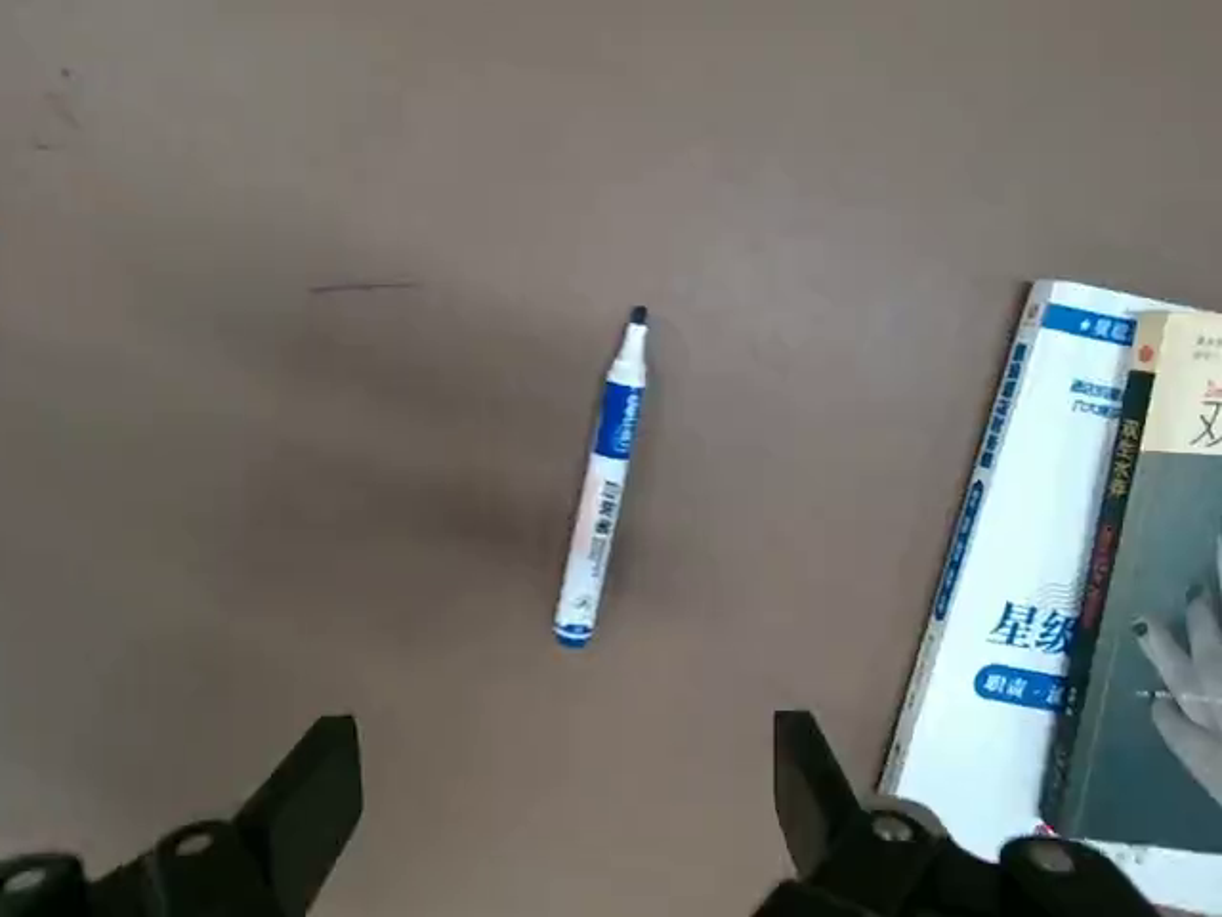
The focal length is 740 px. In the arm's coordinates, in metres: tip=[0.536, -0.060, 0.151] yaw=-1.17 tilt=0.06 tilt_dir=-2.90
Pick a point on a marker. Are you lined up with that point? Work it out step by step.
Marker: at (604, 478)
Where the gripper would land: (595, 543)
Gap right in the picture: about 0.003 m
Gap up in the picture: about 0.026 m
Picture right, in the arm's axes = (cos(yaw), sin(yaw)) = (cos(-1.17), sin(-1.17)) = (0.390, -0.921)
Picture up, in the arm's axes = (-sin(yaw), cos(yaw)) = (0.921, 0.390)
Move = gap right * picture right + gap up * picture up = 0.003 * (0.390, -0.921) + 0.026 * (0.921, 0.390) = (0.025, 0.007) m
New position = tip + move = (0.536, -0.060) + (0.025, 0.007) = (0.561, -0.053) m
Distance to move = sqrt(0.025^2 + 0.007^2) = 0.026 m
Lined up (within 0.02 m)? 0.026 >= 0.02, so no
